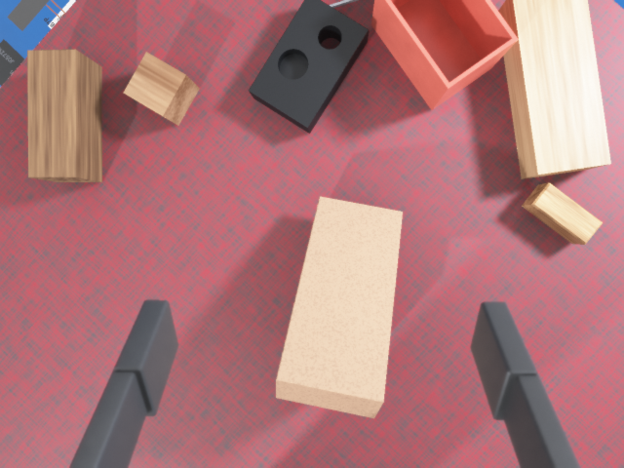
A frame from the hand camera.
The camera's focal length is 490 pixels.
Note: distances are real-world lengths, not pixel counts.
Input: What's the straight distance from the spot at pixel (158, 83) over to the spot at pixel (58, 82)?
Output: Roughly 3 in
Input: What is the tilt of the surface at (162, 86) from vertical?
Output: Roughly 90°
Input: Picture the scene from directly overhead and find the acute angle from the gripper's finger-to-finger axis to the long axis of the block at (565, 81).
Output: Roughly 82°
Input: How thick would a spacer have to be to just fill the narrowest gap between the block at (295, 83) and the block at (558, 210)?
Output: Roughly 7 in
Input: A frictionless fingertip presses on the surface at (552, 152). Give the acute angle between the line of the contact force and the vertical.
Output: Roughly 0°
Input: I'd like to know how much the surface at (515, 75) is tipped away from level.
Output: Roughly 90°
